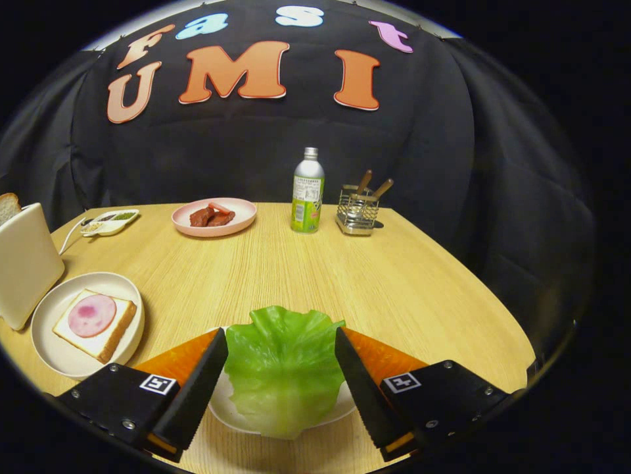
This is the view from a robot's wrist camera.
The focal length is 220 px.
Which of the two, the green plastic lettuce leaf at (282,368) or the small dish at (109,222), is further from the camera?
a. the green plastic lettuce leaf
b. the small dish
b. the small dish
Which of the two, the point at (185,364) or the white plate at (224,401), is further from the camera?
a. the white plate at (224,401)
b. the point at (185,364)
a. the white plate at (224,401)
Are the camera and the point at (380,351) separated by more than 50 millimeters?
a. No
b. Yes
b. Yes
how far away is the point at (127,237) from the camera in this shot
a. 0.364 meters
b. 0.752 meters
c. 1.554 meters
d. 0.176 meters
a. 0.364 meters
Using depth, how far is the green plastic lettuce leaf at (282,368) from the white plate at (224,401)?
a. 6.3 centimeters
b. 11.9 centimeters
a. 6.3 centimeters
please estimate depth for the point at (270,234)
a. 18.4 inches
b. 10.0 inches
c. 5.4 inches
a. 18.4 inches
